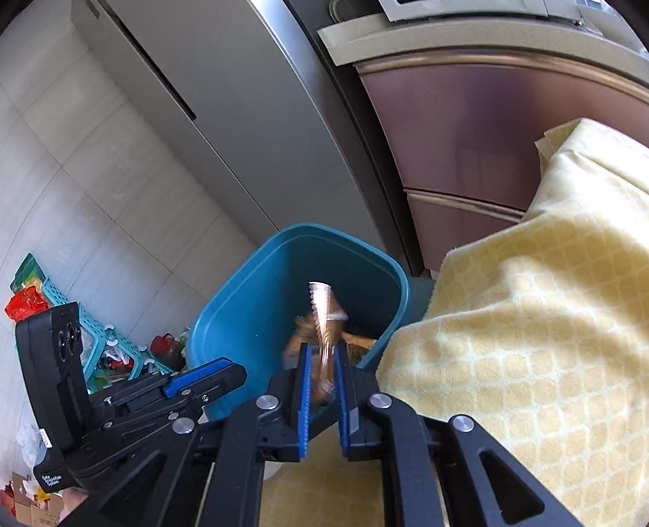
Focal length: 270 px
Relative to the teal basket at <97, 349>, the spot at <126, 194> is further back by 18.3 cm.
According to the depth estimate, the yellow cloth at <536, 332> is 8.4 cm from the camera.
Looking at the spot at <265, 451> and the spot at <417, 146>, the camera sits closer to the spot at <265, 451>.
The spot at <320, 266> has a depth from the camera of 33.1 cm.
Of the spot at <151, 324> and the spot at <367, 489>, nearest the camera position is the spot at <367, 489>.
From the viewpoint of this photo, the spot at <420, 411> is 8.8 cm away.
